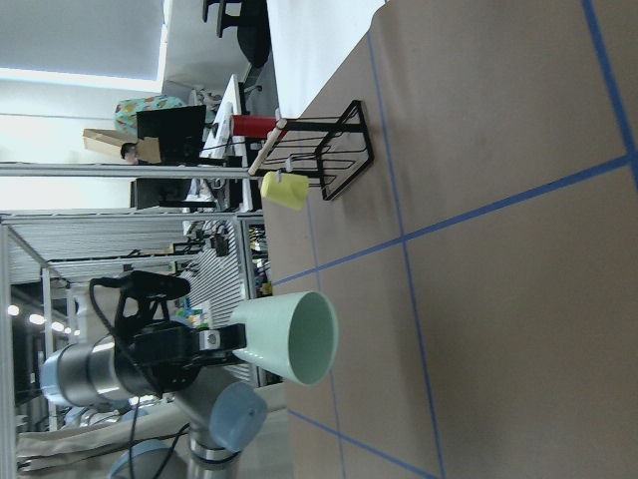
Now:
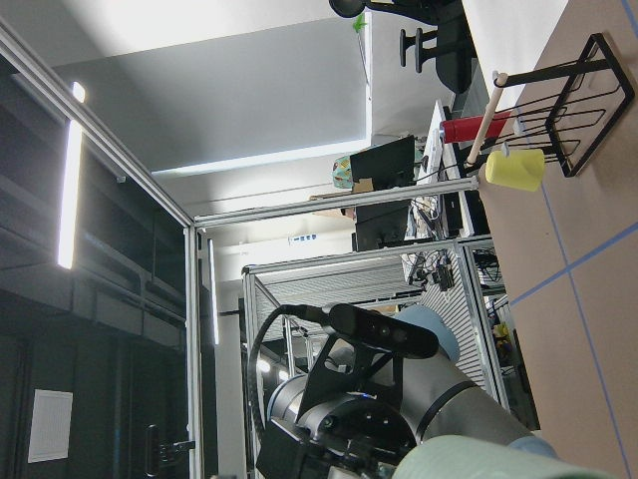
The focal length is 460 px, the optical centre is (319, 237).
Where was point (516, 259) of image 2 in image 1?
[281, 251]
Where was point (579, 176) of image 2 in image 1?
[333, 201]
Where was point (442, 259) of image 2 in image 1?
[220, 228]
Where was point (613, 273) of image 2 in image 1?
[345, 283]
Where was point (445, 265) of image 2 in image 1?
[222, 235]
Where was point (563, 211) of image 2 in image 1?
[319, 224]
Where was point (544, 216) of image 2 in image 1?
[305, 222]
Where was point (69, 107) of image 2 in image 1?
out of view
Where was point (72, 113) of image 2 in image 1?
out of view
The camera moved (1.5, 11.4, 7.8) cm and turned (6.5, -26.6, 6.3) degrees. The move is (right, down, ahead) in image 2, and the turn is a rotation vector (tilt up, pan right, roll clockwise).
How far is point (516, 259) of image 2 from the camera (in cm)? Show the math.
In image 1: (281, 251)
Lens distortion: small
Corrected for the turn = (281, 251) rotated by (-6.5, 26.6, -6.3) degrees = (509, 299)
Disparity in y = 299 - 259 = 40 px
Pixels from centre = 299 - 237 = 62 px
Depth = (focal length * move down - pixels from centre * move ahead) / disparity = (460 * 11.4 - 62 * 7.8) / 40 = (5244 - 483.6) / 40 = 4760.4 / 40 = 119.0 cm
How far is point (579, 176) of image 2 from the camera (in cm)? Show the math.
In image 1: (333, 201)
Lens distortion: small
Corrected for the turn = (333, 201) rotated by (-6.5, 26.6, -6.3) degrees = (565, 238)
Disparity in y = 238 - 176 = 62 px
Pixels from centre = 238 - 237 = 1 px
Depth = (focal length * move down - pixels from centre * move ahead) / disparity = (460 * 11.4 - 1 * 7.8) / 62 = (5244 - 7.8) / 62 = 5236.2 / 62 = 84.5 cm
